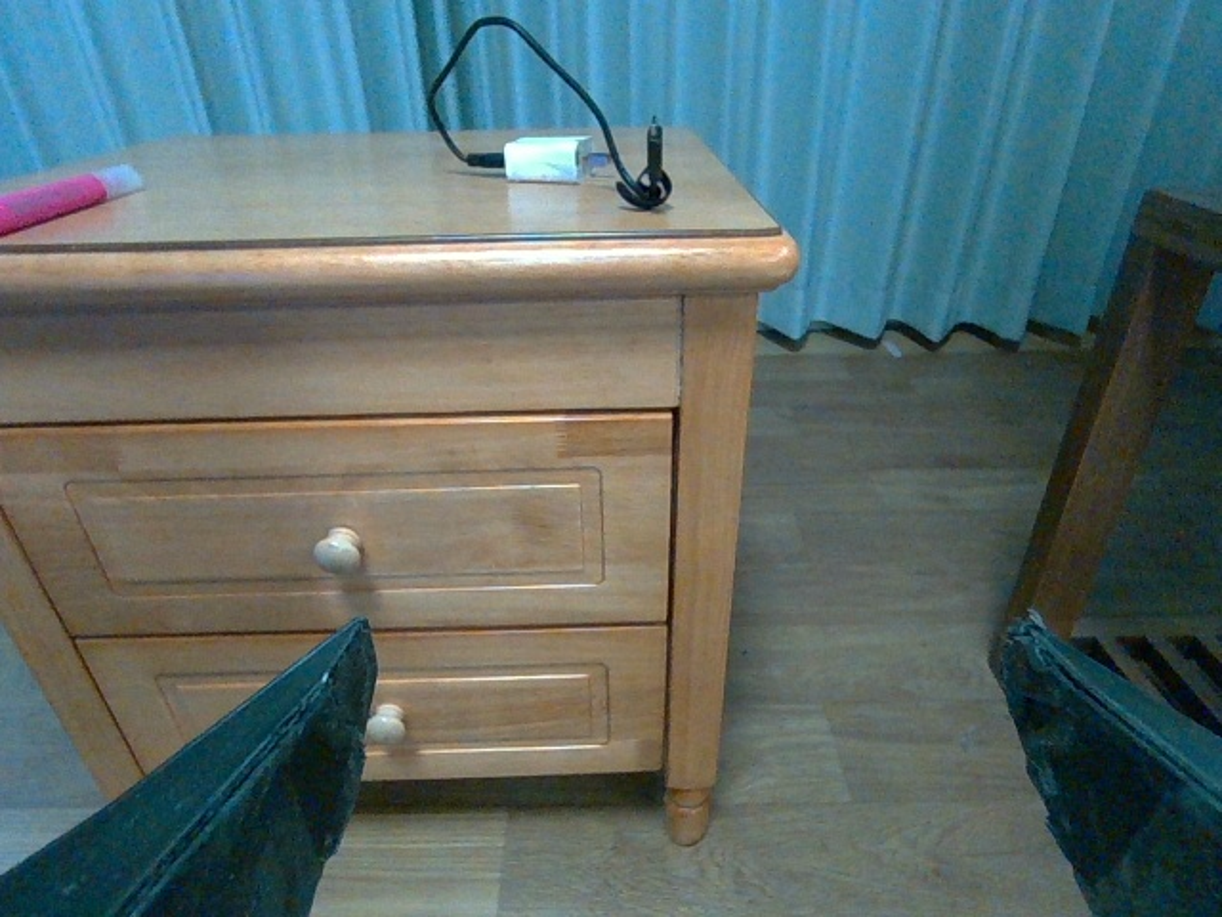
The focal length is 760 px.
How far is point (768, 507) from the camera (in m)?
1.015
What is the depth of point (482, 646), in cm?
48.2
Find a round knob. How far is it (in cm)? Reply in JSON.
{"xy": [337, 553], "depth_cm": 41.7}
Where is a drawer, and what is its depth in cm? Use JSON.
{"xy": [482, 520], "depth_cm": 43.0}
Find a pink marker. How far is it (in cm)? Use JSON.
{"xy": [35, 205], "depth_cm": 38.0}
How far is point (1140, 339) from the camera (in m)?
0.553
